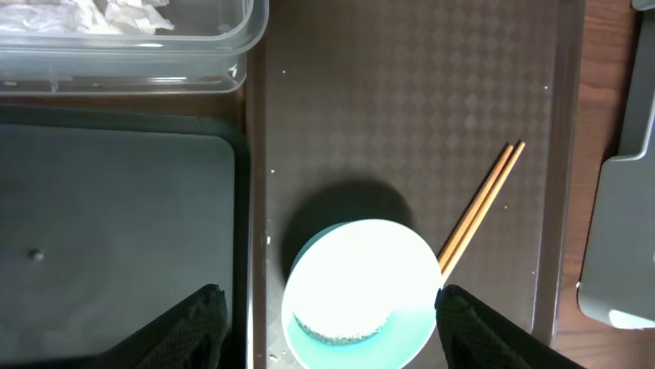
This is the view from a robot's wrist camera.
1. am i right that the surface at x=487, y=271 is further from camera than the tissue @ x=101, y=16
Yes
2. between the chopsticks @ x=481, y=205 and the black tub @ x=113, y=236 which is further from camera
The chopsticks
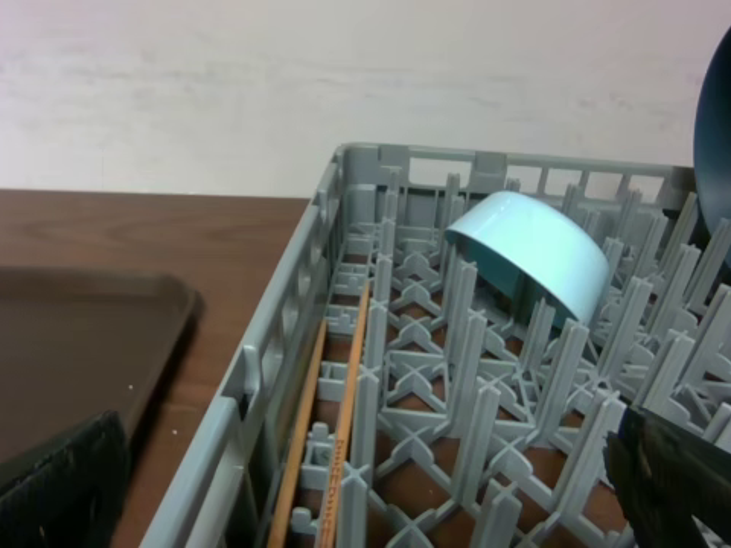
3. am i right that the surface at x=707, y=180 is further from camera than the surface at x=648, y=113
No
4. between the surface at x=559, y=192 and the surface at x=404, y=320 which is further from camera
The surface at x=559, y=192
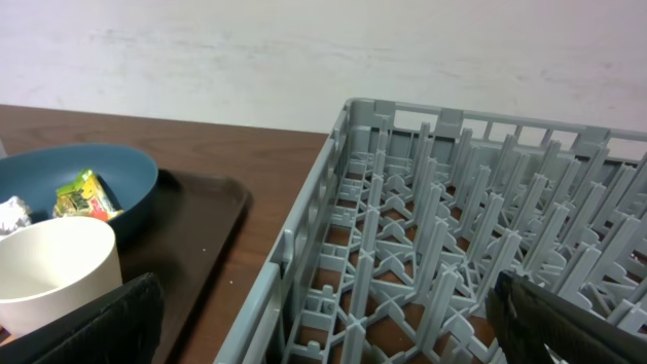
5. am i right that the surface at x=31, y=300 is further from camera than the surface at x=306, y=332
No
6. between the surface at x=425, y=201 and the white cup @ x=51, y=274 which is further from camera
The surface at x=425, y=201
